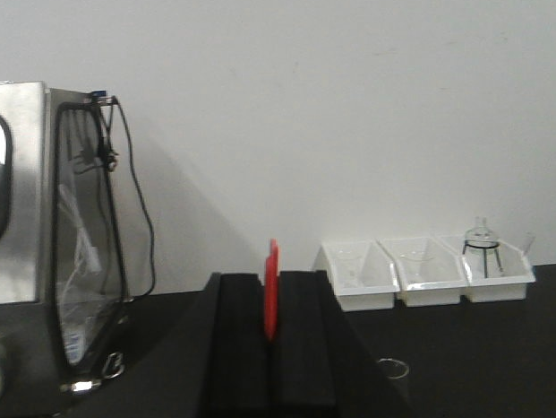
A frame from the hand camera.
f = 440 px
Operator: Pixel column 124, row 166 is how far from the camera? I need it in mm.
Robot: Estimated at 1198 mm.
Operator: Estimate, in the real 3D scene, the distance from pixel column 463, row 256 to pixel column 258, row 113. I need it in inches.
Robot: Roughly 25.0 in.
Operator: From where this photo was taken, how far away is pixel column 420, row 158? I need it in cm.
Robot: 122.7 cm from the camera.
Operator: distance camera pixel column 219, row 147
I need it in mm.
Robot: It's 1198 mm away.
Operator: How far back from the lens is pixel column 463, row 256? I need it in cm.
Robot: The depth is 110.0 cm.
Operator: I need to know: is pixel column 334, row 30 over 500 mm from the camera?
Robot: Yes.
